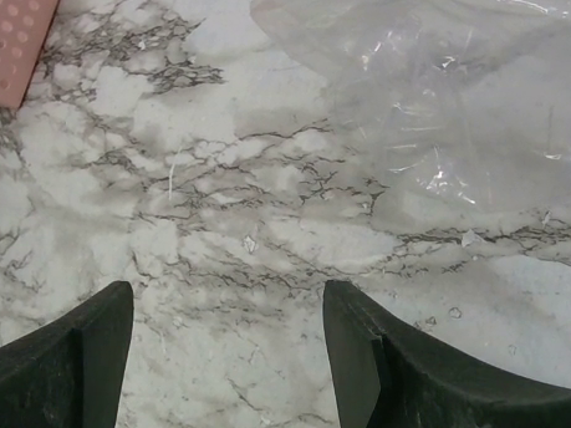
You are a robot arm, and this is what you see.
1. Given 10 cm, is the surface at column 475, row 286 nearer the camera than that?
no
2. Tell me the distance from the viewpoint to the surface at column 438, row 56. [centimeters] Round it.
27 cm from the camera.
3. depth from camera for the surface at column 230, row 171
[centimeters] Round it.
Looks like 31 cm.
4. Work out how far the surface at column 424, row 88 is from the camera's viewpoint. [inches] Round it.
I'd say 11 in.
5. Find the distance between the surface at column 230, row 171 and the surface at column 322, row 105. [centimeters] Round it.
Estimated: 7 cm.
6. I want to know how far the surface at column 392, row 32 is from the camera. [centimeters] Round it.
The camera is 29 cm from the surface at column 392, row 32.
